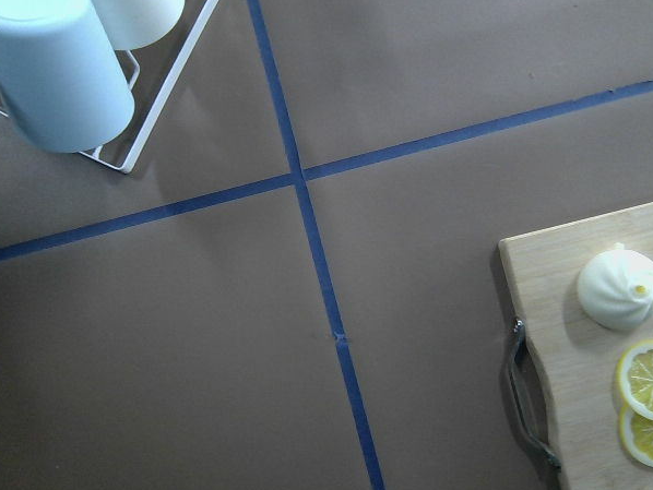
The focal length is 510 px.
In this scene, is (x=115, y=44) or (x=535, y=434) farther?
(x=535, y=434)

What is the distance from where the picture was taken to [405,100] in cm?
41.8

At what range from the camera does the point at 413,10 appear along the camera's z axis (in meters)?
0.425

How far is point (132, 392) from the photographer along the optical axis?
1.311ft

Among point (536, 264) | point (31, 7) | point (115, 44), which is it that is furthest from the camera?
point (536, 264)

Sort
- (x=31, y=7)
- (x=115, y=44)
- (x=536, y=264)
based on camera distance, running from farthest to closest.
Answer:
(x=536, y=264), (x=115, y=44), (x=31, y=7)

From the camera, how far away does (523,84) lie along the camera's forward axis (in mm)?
417

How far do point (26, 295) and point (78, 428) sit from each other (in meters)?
0.114

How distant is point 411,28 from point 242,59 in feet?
0.466

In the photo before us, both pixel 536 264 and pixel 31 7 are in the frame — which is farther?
pixel 536 264

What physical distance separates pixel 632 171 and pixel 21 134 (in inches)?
17.61

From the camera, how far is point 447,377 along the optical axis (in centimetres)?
39.7

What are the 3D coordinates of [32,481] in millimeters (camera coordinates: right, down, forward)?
(-229, 185, 394)

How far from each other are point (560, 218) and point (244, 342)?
27.3 cm

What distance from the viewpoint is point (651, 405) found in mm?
368

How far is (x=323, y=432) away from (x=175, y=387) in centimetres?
12.2

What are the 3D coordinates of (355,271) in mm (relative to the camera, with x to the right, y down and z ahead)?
(23, 21, 406)

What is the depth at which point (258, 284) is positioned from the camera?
0.407 metres

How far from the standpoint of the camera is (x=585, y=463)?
1.221 feet

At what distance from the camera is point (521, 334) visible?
0.388 metres

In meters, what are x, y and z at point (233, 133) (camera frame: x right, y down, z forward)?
(-0.077, -0.091, 0.419)

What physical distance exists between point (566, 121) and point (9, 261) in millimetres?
467

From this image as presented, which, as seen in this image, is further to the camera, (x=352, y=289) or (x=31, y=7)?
(x=352, y=289)
